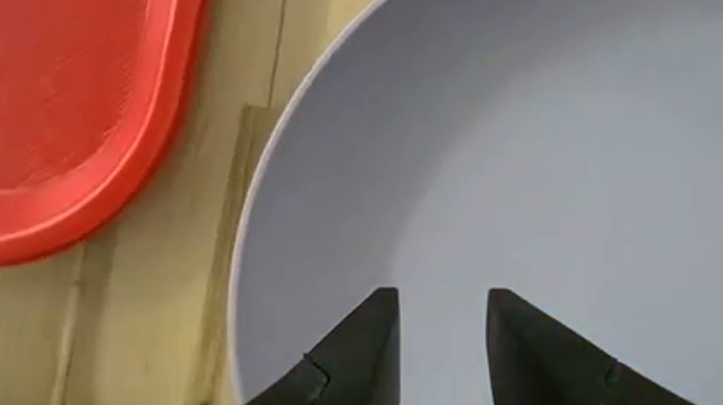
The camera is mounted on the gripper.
(1) From this vantage point, how far off is the point at (x=609, y=400)? Reply in plain English.
Solution: Along the camera's viewing axis, the point at (x=609, y=400) is 6.2 centimetres out.
(2) Tell me how far into the scene the point at (x=221, y=71) sits, measured from the camera. Reply in plain English.
Solution: The point at (x=221, y=71) is at a depth of 19.7 centimetres.
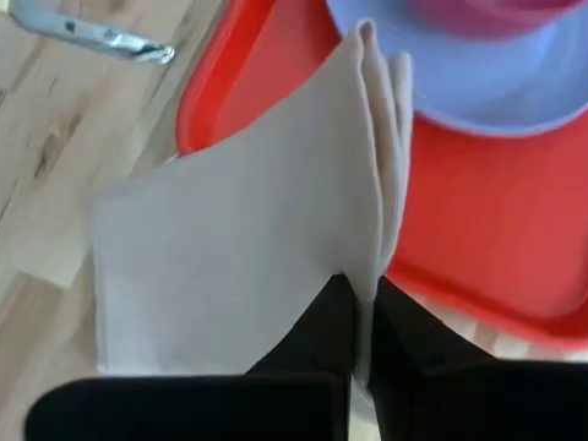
(3) From this vantage point, how far off is the point at (x=571, y=289)? Reply in plain English.
Solution: Along the camera's viewing axis, the point at (x=571, y=289) is 29.6 centimetres out.
(4) Tell me how far into the scene the point at (x=439, y=104) sits, measured from the camera. Reply in plain English.
Solution: The point at (x=439, y=104) is at a depth of 29.3 centimetres.
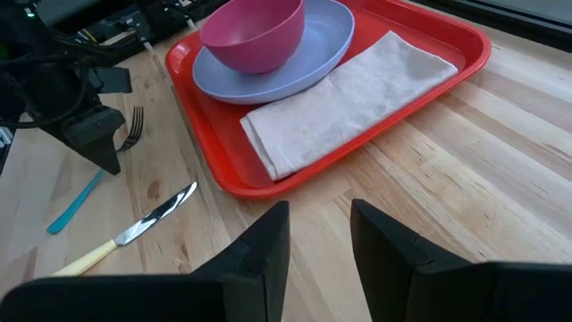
(5) From this vantage point, how far off is the point at (x=525, y=159)? Reply in plain English.
Solution: Along the camera's viewing axis, the point at (x=525, y=159) is 25.2 centimetres out.
(6) Tell me how far into the scene the point at (x=484, y=98) sits, measured from the camera. Reply in plain English.
Solution: The point at (x=484, y=98) is at a depth of 30.5 centimetres.
